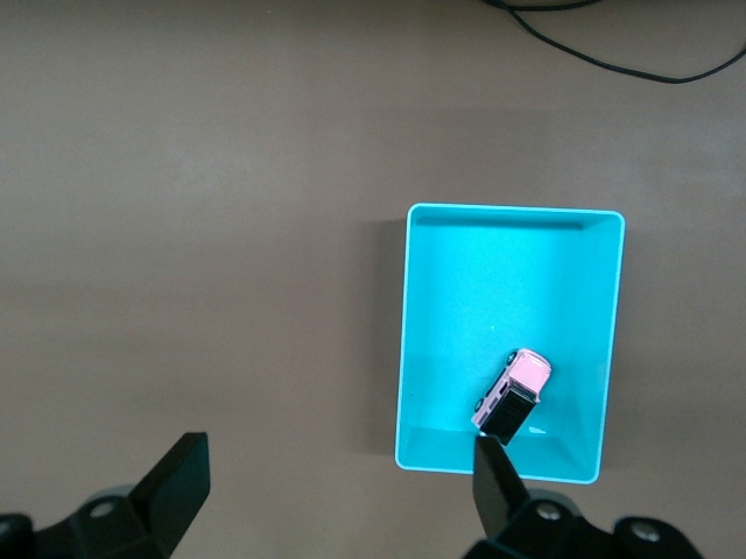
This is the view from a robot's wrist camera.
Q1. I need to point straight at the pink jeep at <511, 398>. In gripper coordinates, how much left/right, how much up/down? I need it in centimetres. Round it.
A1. Right by 18 centimetres, down by 13 centimetres.

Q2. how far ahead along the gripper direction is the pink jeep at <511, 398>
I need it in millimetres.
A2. 386 millimetres.

